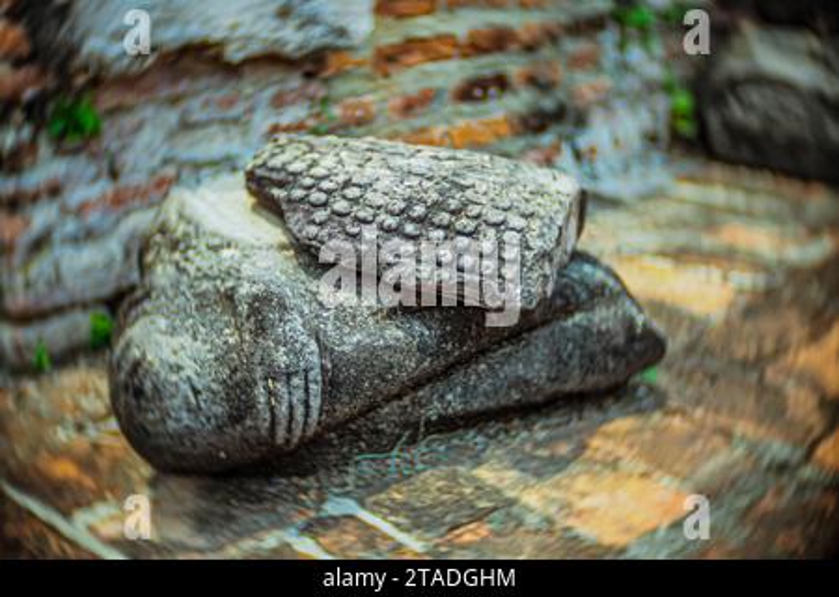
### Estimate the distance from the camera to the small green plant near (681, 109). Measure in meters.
Relative to the camera, the small green plant near (681, 109) sits at a depth of 2.66m.

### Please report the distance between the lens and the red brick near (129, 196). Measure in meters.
The red brick near (129, 196) appears at a camera distance of 2.26m.

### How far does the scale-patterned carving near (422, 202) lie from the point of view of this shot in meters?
The distance from the camera to the scale-patterned carving near (422, 202) is 2.05m.

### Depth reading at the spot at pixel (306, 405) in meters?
Relative to the camera, the spot at pixel (306, 405) sits at a depth of 2.06m.

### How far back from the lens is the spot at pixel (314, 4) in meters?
The z-distance from the camera to the spot at pixel (314, 4) is 2.22m.

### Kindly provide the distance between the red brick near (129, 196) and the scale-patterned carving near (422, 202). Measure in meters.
The distance from the red brick near (129, 196) to the scale-patterned carving near (422, 202) is 0.48m.

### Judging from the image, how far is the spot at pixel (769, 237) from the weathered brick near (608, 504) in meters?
The estimated distance from the weathered brick near (608, 504) to the spot at pixel (769, 237) is 0.68m.

